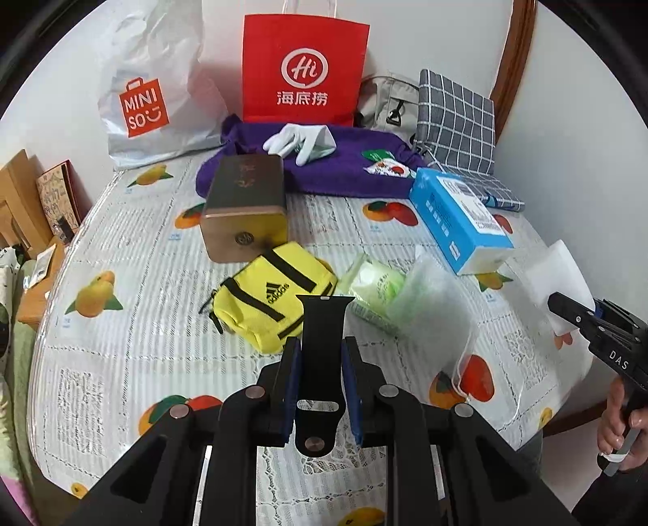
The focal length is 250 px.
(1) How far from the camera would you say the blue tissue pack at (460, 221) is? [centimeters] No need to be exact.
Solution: 25cm
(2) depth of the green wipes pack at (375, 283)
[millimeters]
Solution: 221mm
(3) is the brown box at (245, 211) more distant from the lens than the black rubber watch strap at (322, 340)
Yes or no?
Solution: Yes
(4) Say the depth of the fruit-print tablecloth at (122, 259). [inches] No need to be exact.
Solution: 9in
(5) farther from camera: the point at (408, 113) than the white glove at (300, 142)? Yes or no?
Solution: Yes
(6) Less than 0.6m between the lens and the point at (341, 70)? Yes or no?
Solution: Yes
